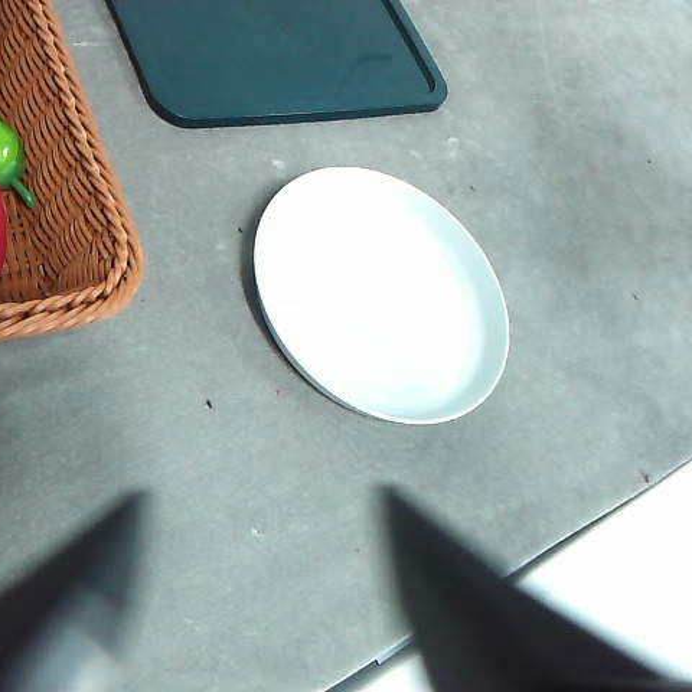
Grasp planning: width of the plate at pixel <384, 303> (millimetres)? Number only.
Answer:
187
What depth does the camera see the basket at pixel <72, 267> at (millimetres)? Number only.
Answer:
330
